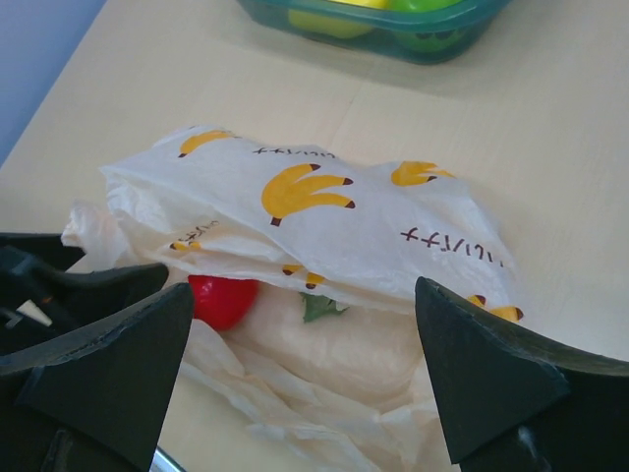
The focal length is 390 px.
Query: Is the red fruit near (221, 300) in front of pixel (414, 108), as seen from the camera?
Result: Yes
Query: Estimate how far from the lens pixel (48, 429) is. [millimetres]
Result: 69 millimetres
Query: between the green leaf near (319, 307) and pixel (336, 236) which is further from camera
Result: The green leaf near (319, 307)
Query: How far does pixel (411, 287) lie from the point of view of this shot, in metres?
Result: 0.206 metres
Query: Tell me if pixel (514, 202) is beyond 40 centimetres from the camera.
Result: No
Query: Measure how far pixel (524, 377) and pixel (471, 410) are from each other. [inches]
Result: 1.2 inches
